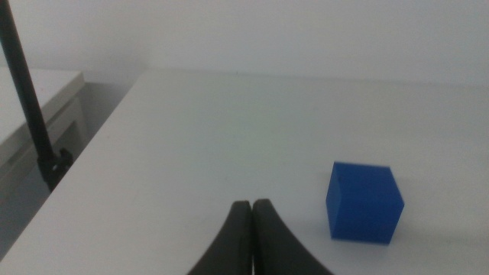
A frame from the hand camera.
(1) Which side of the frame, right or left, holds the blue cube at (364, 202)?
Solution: Right.
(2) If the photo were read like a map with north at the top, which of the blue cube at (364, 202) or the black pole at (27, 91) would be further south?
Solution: The blue cube.
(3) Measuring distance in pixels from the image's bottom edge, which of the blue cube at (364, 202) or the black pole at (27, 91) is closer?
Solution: The blue cube.
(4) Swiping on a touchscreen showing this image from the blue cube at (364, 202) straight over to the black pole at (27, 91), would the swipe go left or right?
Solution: Left.
